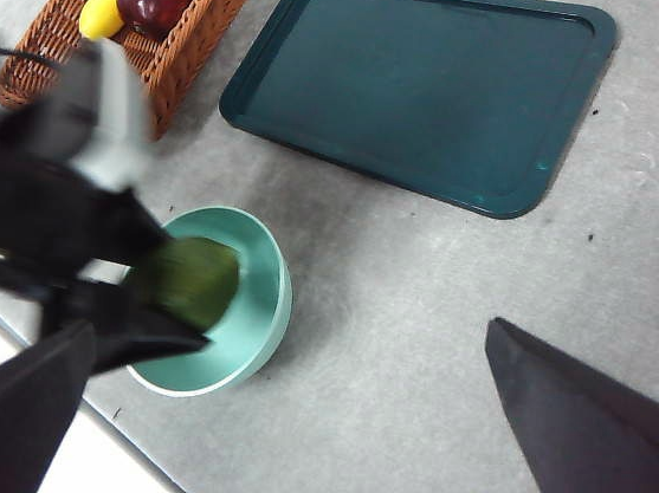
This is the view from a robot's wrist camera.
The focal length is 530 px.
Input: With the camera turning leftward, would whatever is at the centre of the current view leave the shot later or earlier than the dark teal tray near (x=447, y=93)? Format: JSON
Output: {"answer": "later"}
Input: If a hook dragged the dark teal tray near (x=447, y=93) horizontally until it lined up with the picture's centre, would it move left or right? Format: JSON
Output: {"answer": "left"}
